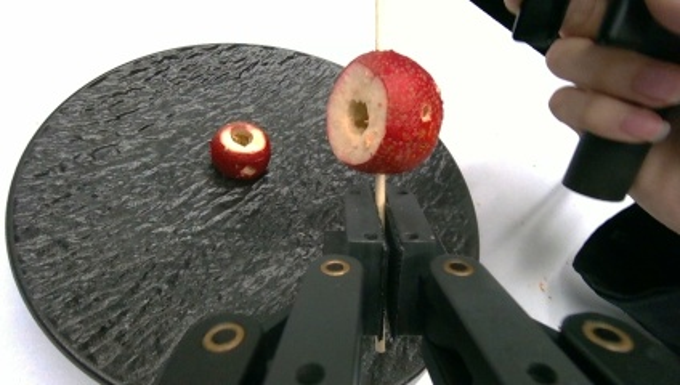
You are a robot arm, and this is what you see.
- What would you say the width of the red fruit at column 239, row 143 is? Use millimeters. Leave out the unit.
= 27
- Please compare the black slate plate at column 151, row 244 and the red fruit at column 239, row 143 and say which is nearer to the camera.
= black slate plate
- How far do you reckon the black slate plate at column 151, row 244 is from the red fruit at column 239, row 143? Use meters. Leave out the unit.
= 0.061
